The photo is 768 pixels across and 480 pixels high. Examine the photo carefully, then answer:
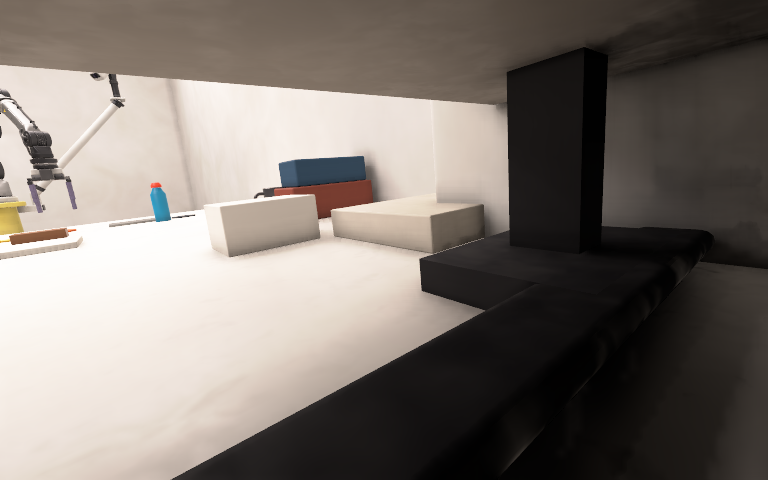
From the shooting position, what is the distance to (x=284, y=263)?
1.473 feet

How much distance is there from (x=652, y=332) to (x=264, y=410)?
0.727 feet

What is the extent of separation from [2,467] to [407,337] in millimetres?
196

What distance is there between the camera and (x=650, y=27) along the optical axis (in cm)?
20.8

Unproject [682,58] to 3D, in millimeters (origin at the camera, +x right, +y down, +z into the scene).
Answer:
(259, -158, 291)

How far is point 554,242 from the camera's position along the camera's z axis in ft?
0.909

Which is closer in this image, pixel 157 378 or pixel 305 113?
pixel 157 378

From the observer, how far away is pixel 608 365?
0.171 m

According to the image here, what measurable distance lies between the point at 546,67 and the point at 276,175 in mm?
1502

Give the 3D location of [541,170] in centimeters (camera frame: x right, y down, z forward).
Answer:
(12.9, -5.7, 27.4)

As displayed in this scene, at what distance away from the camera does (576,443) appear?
0.417 feet

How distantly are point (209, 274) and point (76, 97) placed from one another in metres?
3.617

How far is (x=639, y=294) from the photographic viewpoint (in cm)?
18.5

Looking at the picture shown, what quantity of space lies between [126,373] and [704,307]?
1.230ft

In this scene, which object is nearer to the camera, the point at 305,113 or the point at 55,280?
the point at 55,280

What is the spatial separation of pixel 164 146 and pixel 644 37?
388.9cm

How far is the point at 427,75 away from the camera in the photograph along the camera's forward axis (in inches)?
10.59

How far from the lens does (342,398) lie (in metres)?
0.119

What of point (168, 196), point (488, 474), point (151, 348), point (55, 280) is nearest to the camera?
point (488, 474)

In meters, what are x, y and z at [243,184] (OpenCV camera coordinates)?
(-0.856, -0.338, 2.038)

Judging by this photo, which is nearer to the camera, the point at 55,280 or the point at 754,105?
the point at 754,105

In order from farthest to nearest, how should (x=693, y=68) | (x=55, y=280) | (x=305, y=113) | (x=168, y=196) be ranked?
(x=168, y=196)
(x=305, y=113)
(x=55, y=280)
(x=693, y=68)

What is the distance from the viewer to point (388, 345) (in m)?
0.212
